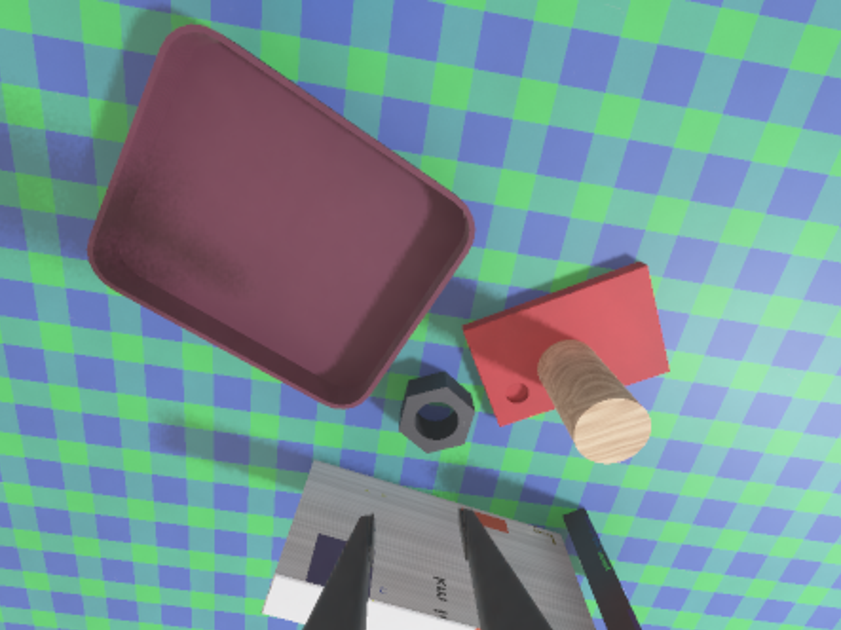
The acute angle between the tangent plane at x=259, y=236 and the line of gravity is 90°.
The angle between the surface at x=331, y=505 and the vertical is 0°.
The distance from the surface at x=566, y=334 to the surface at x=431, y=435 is 9.4 cm.
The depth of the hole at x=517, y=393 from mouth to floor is 0.4 cm.
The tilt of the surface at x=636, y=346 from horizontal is 0°.
